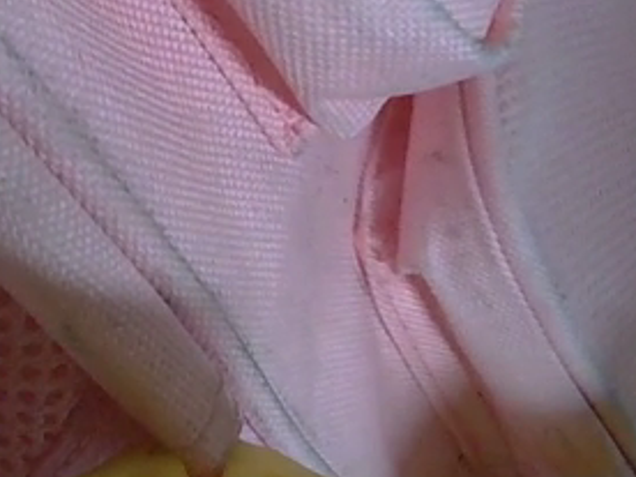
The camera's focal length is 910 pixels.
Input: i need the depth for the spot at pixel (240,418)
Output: about 10.0 cm
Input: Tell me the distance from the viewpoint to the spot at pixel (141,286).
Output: about 8.8 cm
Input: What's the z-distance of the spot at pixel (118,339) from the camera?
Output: about 8.7 cm
